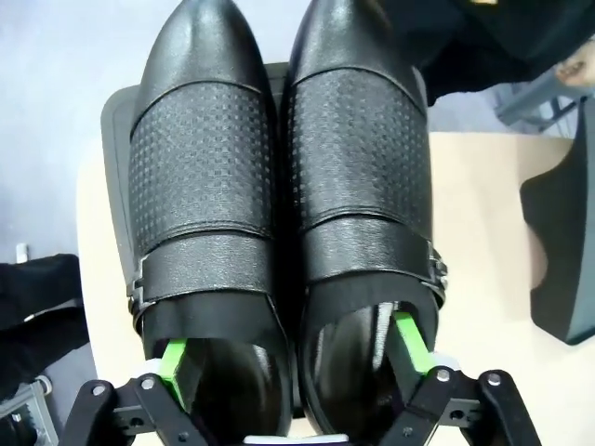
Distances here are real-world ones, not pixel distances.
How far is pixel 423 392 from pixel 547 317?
12.59 inches

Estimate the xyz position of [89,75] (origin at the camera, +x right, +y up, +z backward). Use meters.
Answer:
(-0.905, 0.666, -1.171)

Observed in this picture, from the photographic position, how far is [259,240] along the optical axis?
115 millimetres

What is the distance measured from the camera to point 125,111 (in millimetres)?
188

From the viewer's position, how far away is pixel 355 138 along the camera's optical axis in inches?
4.72

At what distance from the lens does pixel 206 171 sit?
0.116m

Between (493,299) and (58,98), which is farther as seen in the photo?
(58,98)

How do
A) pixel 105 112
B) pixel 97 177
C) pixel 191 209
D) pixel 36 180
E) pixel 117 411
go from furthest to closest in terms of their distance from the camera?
1. pixel 36 180
2. pixel 97 177
3. pixel 105 112
4. pixel 191 209
5. pixel 117 411

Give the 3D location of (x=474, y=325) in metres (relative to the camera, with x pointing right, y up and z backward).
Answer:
(0.187, -0.103, -0.311)

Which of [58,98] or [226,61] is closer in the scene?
[226,61]

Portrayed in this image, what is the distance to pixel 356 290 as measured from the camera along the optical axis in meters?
0.105

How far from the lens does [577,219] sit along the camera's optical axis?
0.242 metres

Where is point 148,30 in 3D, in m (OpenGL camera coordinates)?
(-0.651, 0.868, -1.199)

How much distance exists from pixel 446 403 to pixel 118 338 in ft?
1.008

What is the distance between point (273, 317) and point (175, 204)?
0.172 ft

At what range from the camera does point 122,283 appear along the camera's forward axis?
29.3cm

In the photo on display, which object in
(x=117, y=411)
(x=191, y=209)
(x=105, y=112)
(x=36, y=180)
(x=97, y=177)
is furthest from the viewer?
(x=36, y=180)

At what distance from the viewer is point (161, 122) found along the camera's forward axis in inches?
4.71

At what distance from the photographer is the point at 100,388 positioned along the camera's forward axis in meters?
0.085

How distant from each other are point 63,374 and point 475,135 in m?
1.630

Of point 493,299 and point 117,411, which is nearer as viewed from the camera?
point 117,411

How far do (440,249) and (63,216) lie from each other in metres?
1.358

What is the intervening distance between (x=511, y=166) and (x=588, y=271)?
151 mm
